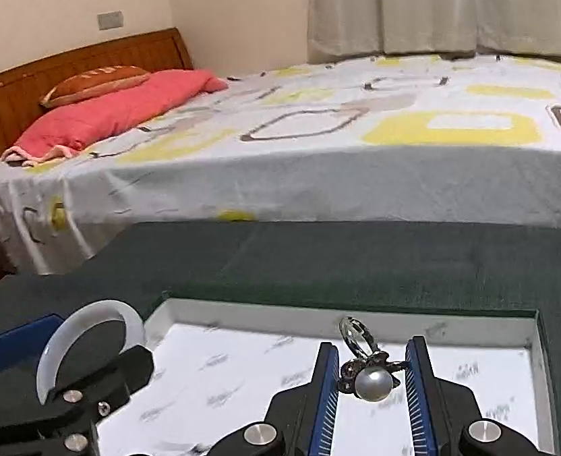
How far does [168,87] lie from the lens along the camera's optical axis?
5.094ft

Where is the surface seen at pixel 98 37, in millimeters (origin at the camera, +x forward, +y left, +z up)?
(1797, 964, 947)

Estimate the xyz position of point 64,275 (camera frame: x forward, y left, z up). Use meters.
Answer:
(0.549, 0.323, -0.063)

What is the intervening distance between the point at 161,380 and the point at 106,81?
1423mm

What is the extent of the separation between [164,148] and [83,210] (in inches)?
9.16

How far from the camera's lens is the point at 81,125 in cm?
122.5

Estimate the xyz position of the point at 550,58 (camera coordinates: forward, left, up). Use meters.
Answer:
(1.386, -1.103, 0.760)

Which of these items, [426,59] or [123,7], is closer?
[426,59]

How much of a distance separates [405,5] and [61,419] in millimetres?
1885

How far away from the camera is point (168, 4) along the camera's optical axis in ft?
7.11

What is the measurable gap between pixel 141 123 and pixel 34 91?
0.61 meters

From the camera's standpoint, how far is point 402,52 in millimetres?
1681

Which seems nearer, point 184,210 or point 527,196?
point 527,196

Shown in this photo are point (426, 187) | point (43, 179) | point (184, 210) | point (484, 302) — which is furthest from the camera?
point (43, 179)

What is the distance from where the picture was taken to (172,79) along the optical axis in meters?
1.60

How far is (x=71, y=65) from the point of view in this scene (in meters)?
1.62

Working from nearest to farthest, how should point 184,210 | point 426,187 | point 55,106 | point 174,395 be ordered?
point 174,395 → point 426,187 → point 184,210 → point 55,106

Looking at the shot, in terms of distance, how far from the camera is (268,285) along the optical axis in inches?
17.78

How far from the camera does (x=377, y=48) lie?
5.769 ft

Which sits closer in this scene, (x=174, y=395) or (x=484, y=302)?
(x=174, y=395)

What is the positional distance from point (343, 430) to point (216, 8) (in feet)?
7.56

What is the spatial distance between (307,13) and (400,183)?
5.559ft

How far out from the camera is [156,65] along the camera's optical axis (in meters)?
2.09
